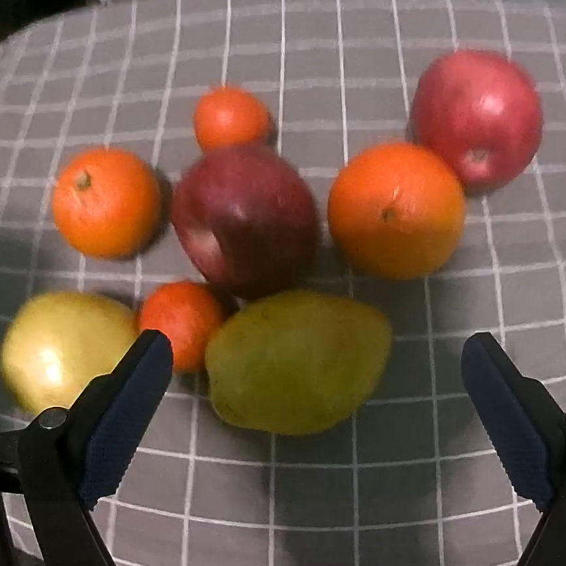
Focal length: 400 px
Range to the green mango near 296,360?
Roughly 5.5 inches.
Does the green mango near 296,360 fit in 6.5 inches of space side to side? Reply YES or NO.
YES.
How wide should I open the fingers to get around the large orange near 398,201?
Roughly 2.5 inches.
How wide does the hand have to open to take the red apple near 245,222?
Roughly 2.5 inches.
